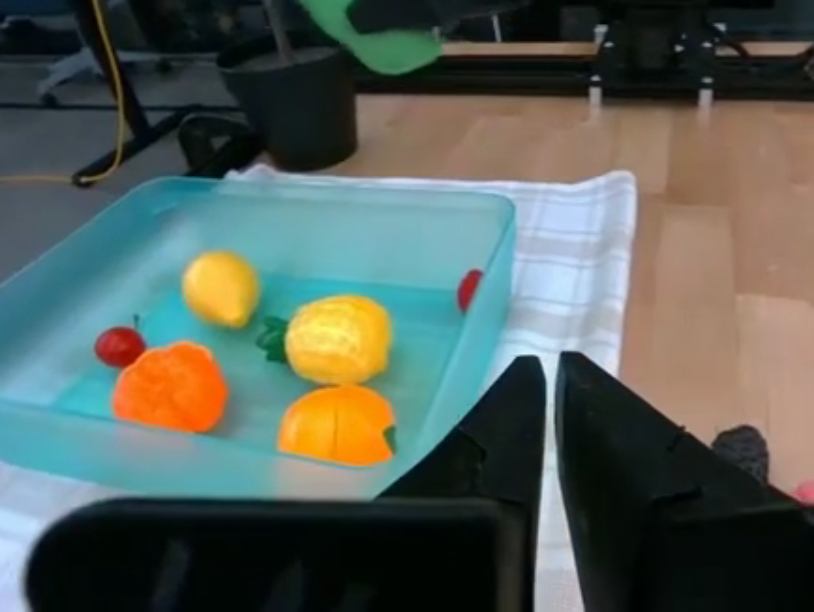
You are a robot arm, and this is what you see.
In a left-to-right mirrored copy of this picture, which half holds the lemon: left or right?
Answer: right
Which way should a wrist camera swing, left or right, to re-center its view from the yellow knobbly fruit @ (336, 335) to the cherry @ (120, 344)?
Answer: left
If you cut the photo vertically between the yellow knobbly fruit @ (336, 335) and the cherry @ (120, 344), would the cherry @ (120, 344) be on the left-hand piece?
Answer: yes
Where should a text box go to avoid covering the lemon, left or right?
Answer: right
